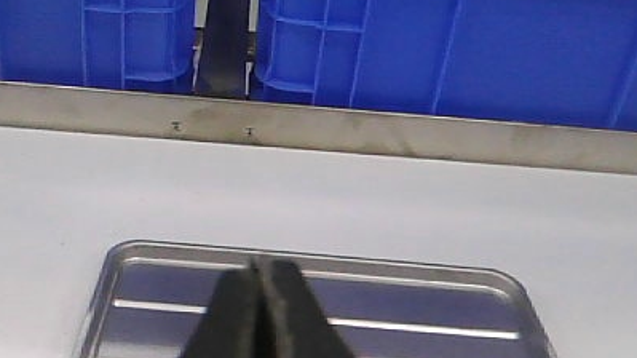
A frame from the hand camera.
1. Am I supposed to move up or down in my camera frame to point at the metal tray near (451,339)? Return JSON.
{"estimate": "down"}
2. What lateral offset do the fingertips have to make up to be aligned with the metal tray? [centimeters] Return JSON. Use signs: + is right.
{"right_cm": 10.2}
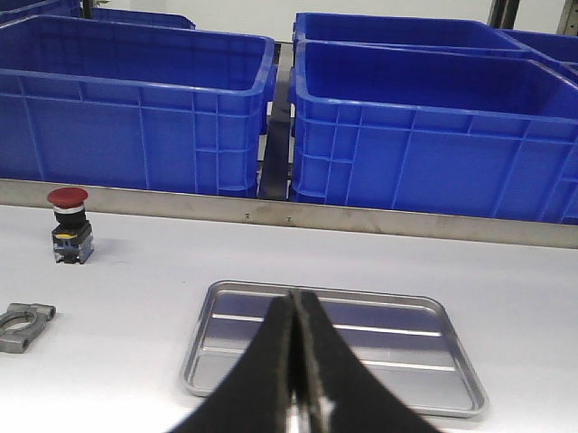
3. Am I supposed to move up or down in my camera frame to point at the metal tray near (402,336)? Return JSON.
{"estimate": "down"}
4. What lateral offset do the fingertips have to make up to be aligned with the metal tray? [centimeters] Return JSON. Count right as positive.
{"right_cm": 10.2}
